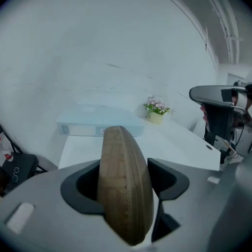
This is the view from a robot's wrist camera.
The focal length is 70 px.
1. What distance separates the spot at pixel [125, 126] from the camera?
About 276 mm.
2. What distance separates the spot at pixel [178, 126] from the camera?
About 617 mm.
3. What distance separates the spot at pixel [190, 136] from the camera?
About 488 mm.
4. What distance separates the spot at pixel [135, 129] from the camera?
About 298 mm.
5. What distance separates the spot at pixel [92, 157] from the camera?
About 188 mm.
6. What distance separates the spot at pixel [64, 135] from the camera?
About 235 mm.
